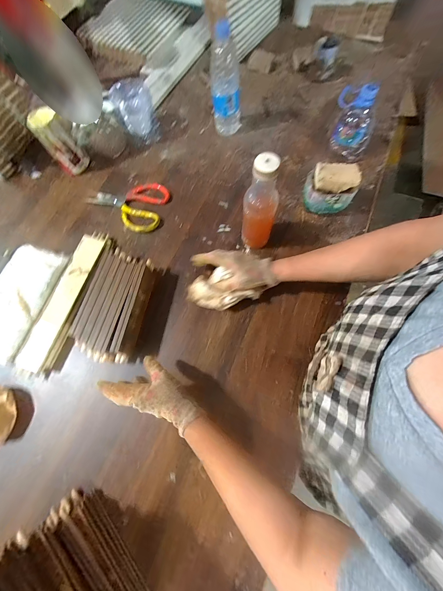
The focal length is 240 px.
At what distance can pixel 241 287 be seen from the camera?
1.524 feet

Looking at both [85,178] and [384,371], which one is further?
[85,178]

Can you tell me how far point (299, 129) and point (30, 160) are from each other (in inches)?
28.64

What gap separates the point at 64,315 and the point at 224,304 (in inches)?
12.66

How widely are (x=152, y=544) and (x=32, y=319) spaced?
0.444 m

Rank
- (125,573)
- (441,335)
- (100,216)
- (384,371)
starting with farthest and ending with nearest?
(100,216) > (125,573) > (384,371) > (441,335)

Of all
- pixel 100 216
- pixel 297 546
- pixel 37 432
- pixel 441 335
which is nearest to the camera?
pixel 441 335

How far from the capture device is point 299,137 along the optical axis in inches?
25.62

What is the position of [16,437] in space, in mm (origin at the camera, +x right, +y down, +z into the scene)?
(-370, 257, 442)

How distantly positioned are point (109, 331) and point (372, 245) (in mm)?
461

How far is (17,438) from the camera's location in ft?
1.453

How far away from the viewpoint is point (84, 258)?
0.521 metres

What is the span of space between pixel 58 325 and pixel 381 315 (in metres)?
0.541

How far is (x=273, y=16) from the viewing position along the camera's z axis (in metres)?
0.749

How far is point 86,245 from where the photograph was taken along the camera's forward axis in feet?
1.732

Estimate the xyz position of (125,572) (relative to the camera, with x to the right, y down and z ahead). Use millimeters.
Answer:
(-141, 404, 355)

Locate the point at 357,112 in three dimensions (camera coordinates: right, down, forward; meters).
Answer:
(0.311, -0.417, 0.552)

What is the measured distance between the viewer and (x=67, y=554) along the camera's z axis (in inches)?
12.57

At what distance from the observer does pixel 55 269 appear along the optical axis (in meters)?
0.493

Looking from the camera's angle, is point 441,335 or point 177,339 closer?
point 441,335

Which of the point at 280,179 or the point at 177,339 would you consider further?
the point at 280,179

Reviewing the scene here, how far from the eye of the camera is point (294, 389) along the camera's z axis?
17.74 inches

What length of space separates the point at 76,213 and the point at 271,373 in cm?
58.7
